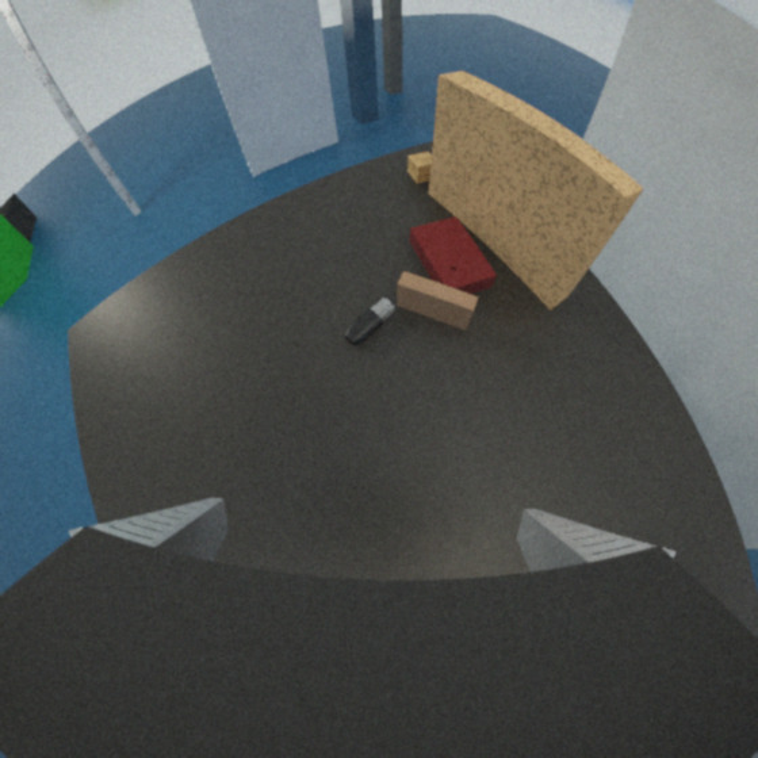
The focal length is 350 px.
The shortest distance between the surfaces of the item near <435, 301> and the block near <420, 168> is 142 mm.
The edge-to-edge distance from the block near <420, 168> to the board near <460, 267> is 73 mm.
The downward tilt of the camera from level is 71 deg.
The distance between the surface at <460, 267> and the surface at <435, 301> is 46 mm.
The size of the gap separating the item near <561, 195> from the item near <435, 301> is 65 mm.
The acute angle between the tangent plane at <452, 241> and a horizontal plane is 0 deg.
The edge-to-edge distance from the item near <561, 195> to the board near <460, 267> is 12 mm.
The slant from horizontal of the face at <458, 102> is 90 deg.
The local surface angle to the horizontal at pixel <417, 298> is 89 deg.
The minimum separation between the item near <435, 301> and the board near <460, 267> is 5 mm.
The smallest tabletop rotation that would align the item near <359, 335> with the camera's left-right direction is 46 deg.
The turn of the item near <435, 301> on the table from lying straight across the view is 23 deg.
